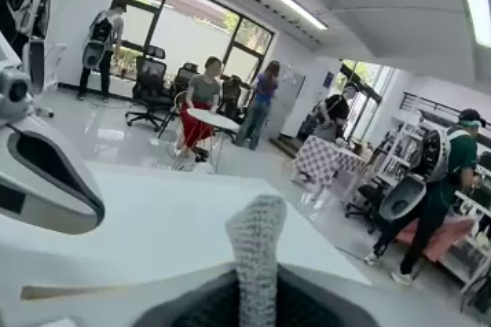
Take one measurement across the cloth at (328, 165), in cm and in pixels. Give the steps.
Physical size ~ 54.8 cm
Edge pixels: (320, 181), (339, 147)
Size in the image = sqrt((339 - 320)**2 + (181 - 147)**2) = 39 px
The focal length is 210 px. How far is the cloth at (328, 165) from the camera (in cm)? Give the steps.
Depth = focal length * physical size / size in the image = 210 * 54.8 / 39 = 295.1 cm
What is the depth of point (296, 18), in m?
4.187
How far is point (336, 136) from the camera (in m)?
3.219
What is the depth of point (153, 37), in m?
3.635
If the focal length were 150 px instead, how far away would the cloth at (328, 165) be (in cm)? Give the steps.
Depth = focal length * physical size / size in the image = 150 * 54.8 / 39 = 210.8 cm
